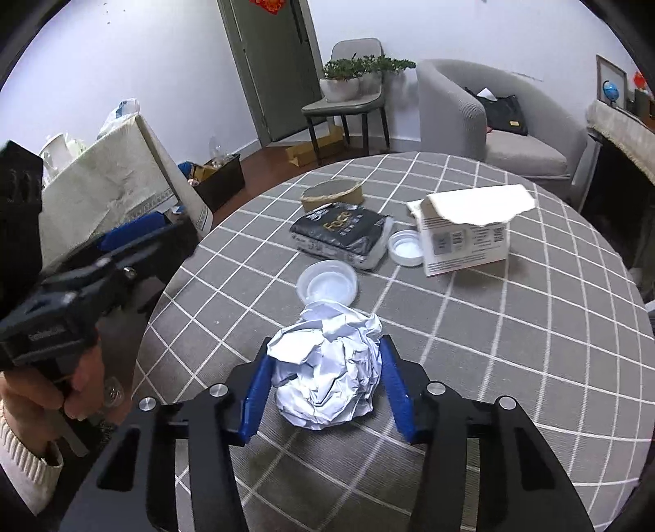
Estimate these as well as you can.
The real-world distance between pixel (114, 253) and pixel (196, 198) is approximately 25 inches.
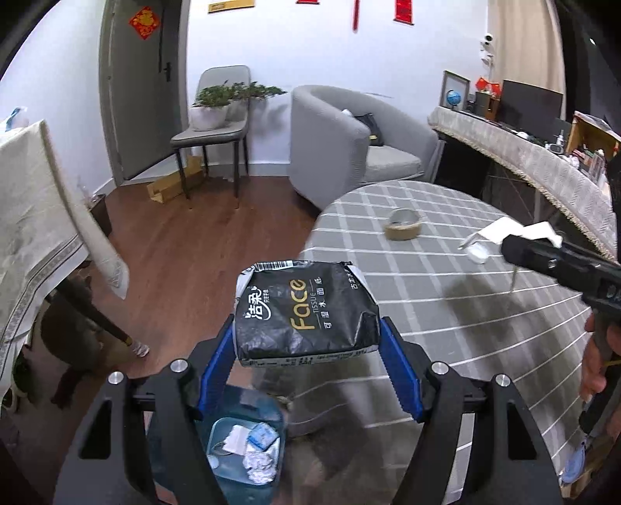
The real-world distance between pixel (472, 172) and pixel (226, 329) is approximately 72 inches.
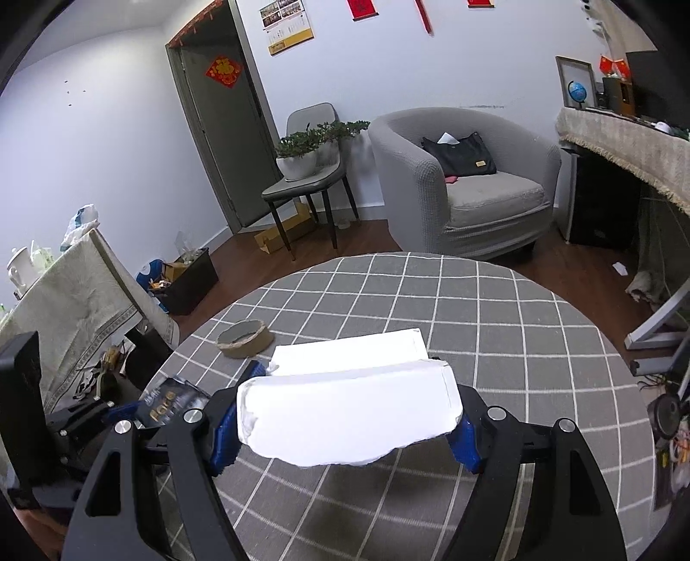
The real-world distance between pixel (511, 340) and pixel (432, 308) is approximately 3 inches.
